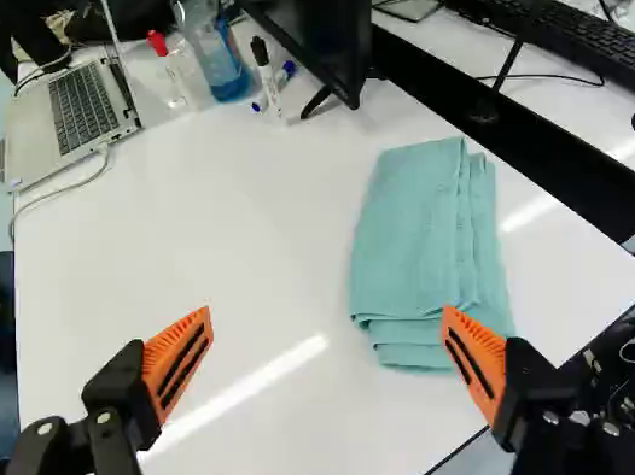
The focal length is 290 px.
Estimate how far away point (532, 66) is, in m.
0.420
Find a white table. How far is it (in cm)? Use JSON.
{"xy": [208, 240], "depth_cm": 35.4}
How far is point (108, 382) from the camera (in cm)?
10.9
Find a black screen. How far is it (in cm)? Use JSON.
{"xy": [297, 5], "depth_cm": 36.3}
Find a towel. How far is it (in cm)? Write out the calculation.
Location: (426, 247)
Edge pixels: (349, 267), (499, 249)
Span in pixels = √((499 − 349)² + (267 − 249)²) = 151 px
True span ≈ 13.9 cm
Depth = focal length × true span / span in pixels = 290 × 13.9 / 151 = 26.7 cm
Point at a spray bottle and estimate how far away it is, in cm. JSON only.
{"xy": [213, 53], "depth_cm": 42.5}
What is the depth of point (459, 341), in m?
0.155
